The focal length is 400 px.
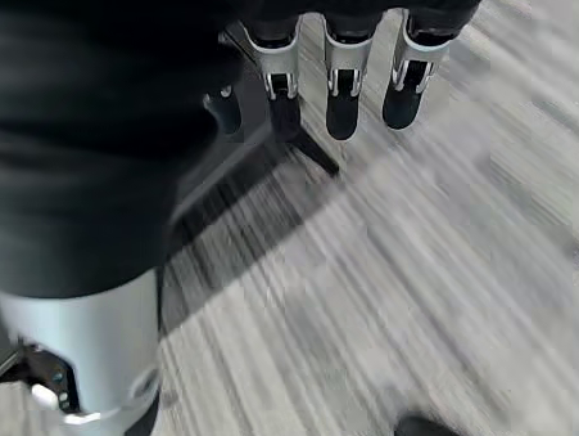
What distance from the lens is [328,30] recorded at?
145 millimetres

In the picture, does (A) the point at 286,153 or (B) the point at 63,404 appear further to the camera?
(A) the point at 286,153

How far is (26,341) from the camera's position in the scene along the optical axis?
0.076 metres

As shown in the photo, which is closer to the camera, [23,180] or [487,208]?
[23,180]

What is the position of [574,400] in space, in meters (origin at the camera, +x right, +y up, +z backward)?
(0.367, -0.235, -0.501)

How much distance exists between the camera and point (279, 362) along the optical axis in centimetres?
73.8

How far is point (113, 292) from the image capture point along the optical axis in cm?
7.5

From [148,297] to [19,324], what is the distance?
0.022m

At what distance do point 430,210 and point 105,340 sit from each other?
0.664m

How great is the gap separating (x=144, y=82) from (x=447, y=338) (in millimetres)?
634

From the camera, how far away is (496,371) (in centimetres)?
55.6

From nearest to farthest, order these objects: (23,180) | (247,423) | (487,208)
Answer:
(23,180) < (487,208) < (247,423)

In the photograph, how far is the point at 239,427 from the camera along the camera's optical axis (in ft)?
2.421

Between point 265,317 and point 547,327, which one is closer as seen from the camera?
point 547,327

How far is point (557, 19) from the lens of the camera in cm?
67.5

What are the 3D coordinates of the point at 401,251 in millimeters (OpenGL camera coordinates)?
(192, -58, -684)

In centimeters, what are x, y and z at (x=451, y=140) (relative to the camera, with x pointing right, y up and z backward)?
(28.5, 13.6, -70.2)

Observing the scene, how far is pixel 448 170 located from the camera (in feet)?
2.251

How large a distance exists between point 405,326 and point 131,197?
2.078ft

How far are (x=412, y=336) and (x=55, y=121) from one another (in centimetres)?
64.7

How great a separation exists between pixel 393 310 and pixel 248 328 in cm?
29.7

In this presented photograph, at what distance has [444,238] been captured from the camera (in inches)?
25.65

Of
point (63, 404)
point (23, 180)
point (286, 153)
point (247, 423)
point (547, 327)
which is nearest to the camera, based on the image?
point (23, 180)
